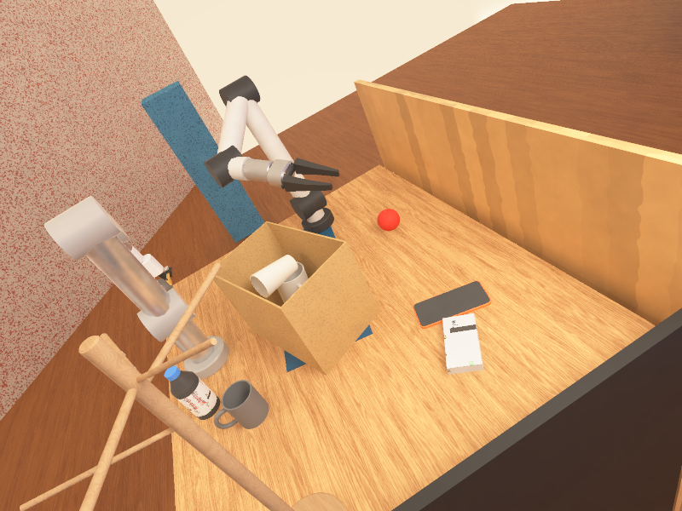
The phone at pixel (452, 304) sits 91.4 centimetres from the camera.
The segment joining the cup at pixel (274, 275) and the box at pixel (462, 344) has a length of 44.6 centimetres.
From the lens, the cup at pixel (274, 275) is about 97.9 centimetres away.
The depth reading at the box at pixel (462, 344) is 81.1 centimetres.
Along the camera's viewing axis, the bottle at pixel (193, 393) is 89.9 centimetres out.
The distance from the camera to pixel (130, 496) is 198.4 centimetres.
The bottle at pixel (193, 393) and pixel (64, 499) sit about 190.1 centimetres from each other.
